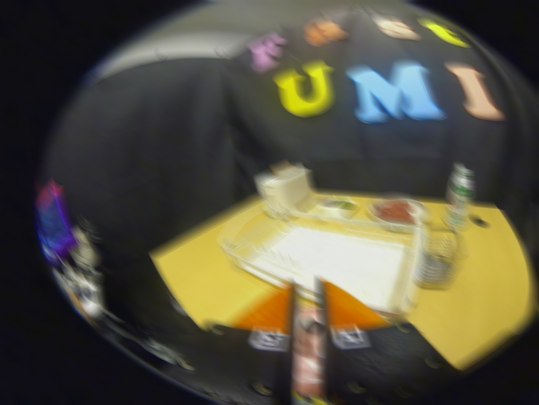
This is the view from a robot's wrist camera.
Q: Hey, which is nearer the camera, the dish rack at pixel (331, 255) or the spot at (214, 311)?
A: the spot at (214, 311)
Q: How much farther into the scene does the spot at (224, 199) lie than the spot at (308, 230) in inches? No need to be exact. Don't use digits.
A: twenty-four inches
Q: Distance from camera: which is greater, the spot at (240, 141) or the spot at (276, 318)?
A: the spot at (240, 141)
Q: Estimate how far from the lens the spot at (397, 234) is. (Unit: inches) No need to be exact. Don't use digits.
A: fifteen inches
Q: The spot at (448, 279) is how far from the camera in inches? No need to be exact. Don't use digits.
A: seven inches
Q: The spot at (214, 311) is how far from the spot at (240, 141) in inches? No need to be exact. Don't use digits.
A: forty-three inches
